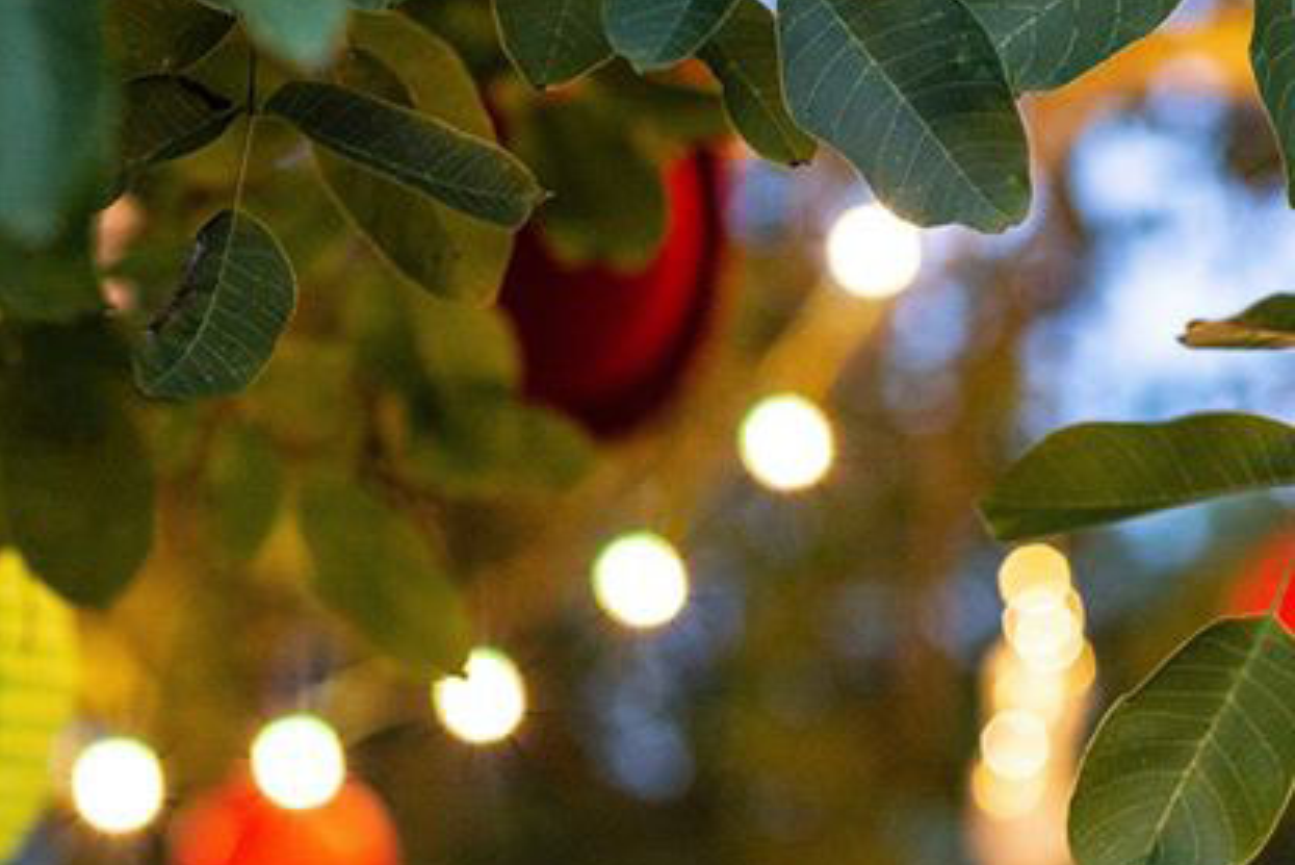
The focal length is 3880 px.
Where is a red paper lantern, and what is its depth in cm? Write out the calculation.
Location: (622, 313)
Opposite edges: (544, 401), (725, 163)
Size in the image = √((725 − 544)² + (401 − 163)²) = 299 px
Physical size ≈ 25.3 cm
Distance = focal length × physical size ÷ size in the image = 3880 × 25.3 ÷ 299 = 328.3 cm
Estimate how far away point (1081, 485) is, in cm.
225.6
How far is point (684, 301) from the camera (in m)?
3.349
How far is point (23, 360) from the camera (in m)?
2.681
